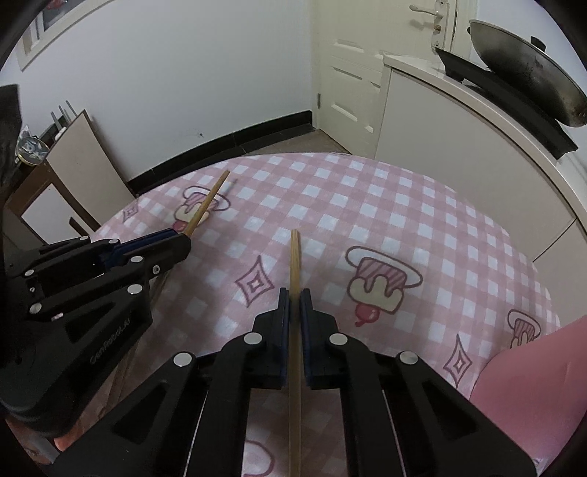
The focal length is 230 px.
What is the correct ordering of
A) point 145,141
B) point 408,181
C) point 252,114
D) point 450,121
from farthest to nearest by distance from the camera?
point 252,114 → point 145,141 → point 450,121 → point 408,181

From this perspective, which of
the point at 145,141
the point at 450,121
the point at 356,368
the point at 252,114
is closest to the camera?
the point at 356,368

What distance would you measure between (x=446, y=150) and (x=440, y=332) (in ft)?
0.98

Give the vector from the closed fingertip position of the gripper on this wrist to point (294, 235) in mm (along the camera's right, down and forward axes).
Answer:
(0, -39, 21)

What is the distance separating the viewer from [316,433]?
8.6 cm

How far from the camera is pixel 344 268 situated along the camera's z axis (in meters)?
0.14

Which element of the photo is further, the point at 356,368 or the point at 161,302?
the point at 161,302

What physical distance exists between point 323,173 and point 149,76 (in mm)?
1260

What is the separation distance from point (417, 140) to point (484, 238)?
0.827 ft

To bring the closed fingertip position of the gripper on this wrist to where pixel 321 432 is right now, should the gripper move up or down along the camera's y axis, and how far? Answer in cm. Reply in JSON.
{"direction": "down", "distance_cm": 6.5}

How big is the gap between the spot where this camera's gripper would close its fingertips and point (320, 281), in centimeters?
2.0

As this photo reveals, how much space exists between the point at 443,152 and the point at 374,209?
9.57 inches

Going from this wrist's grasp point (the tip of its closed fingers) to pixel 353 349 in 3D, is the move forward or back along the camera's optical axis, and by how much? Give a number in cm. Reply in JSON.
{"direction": "back", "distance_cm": 5.8}

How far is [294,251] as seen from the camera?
0.466ft

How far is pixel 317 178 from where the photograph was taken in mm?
185

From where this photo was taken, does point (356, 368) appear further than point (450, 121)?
No

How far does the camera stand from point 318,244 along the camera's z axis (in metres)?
0.15

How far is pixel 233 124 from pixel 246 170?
131.8 centimetres

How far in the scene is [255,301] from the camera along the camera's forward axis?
0.13 m

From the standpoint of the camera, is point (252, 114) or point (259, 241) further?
point (252, 114)

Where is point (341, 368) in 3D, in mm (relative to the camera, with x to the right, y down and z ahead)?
(17, 44, 68)

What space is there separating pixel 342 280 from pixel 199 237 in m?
0.11

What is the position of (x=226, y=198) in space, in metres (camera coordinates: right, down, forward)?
(-0.054, -0.034, 0.179)

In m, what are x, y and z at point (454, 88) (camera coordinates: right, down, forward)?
(0.228, -0.212, 0.203)

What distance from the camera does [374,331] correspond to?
116 millimetres

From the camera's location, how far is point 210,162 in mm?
1323

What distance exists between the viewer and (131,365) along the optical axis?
0.10m
